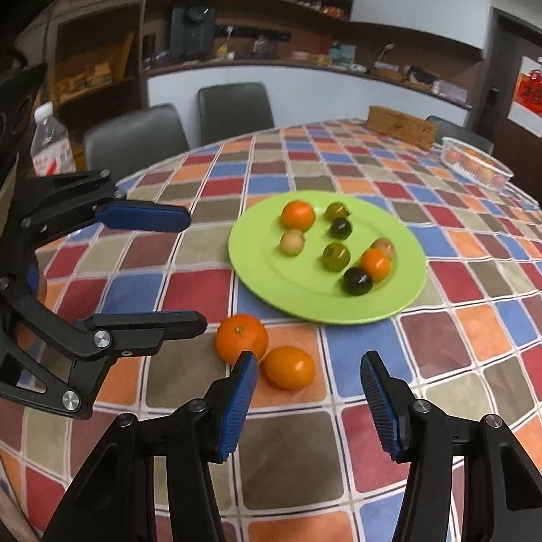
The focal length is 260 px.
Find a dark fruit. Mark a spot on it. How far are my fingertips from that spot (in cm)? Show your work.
Where the fingertips would meet: pixel (311, 358), depth ≈ 12.9 cm
Dark fruit: pixel (357, 283), depth ≈ 23.4 cm
Ahead = object depth - fingertip depth = 23.4 - 12.9 = 10.5 cm
Right of the fingertips ≈ 4.3 cm
Down from the fingertips ≈ -4.0 cm
Distance = √(ahead² + right² + down²) = √(10.5² + 4.3² + (-4.0)²) = 12.0 cm
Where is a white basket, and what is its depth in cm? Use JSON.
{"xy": [470, 162], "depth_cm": 58.9}
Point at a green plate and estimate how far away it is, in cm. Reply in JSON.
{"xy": [297, 284], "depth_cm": 24.6}
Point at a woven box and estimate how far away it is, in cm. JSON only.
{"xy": [403, 126], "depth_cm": 73.8}
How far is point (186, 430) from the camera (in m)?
0.065
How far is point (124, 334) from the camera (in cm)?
8.5
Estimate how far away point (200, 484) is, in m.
0.047
